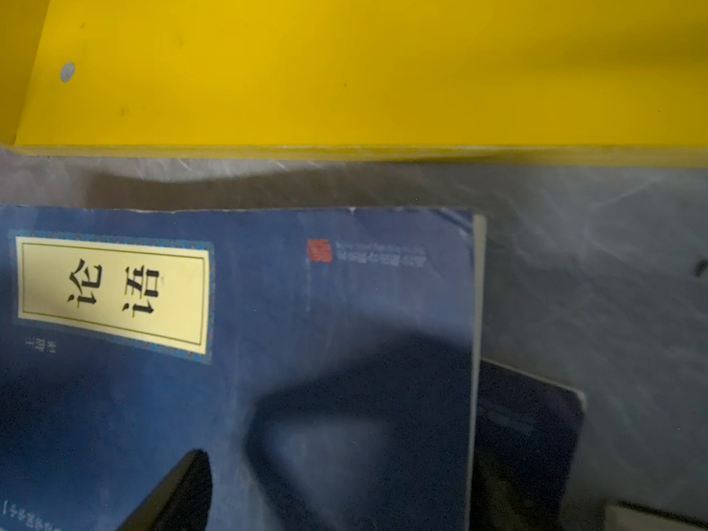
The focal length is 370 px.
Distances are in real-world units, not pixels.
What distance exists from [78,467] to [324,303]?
11.1cm

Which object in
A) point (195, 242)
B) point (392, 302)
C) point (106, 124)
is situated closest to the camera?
point (392, 302)

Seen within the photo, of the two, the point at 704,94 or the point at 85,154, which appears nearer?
the point at 704,94

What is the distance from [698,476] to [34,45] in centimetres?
30.6

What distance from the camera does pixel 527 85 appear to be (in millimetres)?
106

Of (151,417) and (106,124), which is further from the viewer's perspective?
(106,124)

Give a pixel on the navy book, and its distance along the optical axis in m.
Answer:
(220, 393), 0.108 m

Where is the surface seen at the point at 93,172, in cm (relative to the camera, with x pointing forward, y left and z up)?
(17.8, 12.9, 4.3)

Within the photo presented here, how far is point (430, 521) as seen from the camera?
8.5 cm

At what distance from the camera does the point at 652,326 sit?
100 mm

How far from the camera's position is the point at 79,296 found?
0.129 m

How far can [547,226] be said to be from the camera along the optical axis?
4.36 inches

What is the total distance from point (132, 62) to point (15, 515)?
0.177 m

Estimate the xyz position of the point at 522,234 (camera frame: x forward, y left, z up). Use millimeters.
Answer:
(113, -49, 9)

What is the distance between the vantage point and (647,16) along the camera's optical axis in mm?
98

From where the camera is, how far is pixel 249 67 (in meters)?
0.138

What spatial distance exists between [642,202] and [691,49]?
35 mm

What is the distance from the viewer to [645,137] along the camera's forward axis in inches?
3.76
